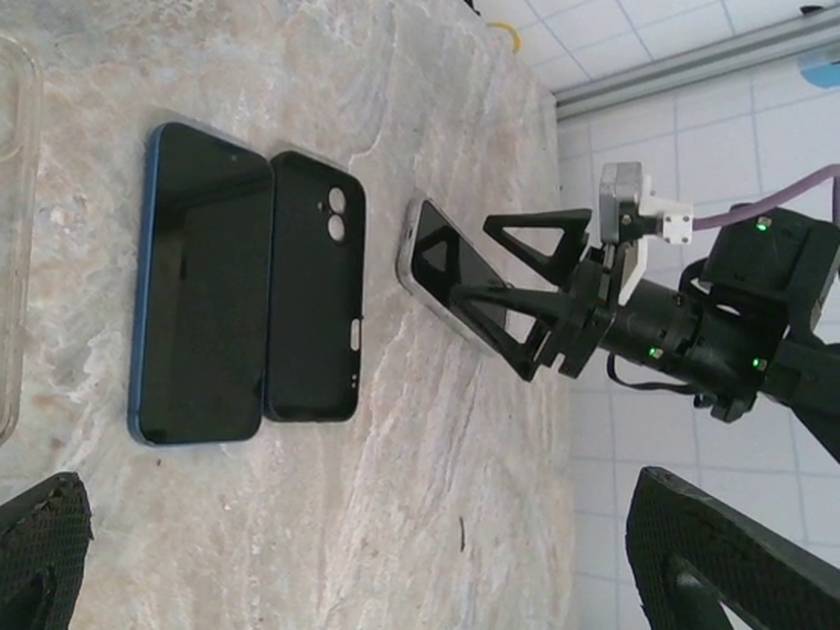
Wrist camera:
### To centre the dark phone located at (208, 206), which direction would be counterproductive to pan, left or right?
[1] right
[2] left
1

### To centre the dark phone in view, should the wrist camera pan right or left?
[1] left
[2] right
1

